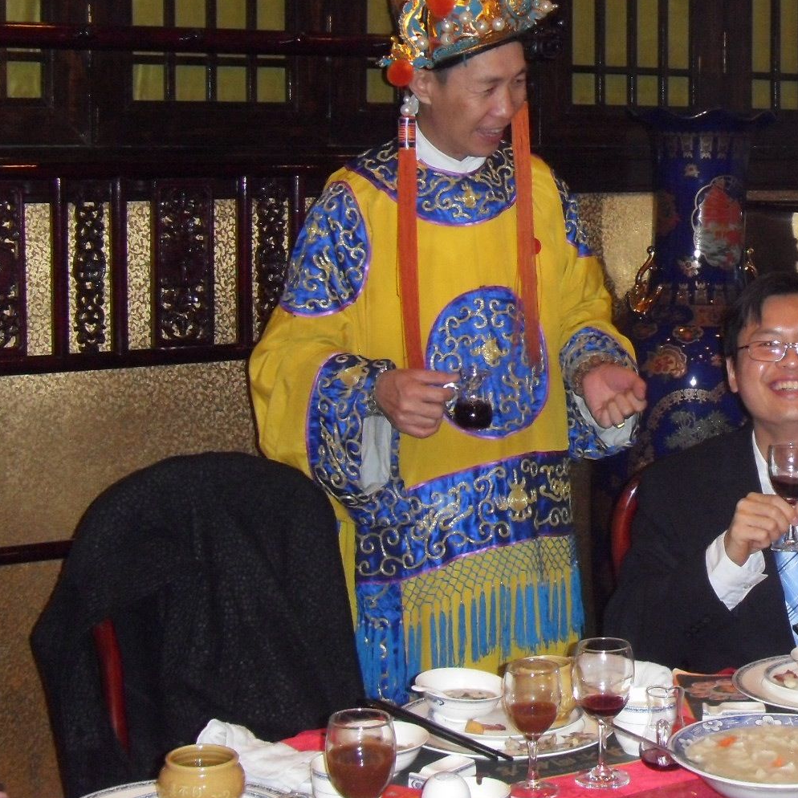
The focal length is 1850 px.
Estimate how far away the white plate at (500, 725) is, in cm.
225.8
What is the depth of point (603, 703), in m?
2.090
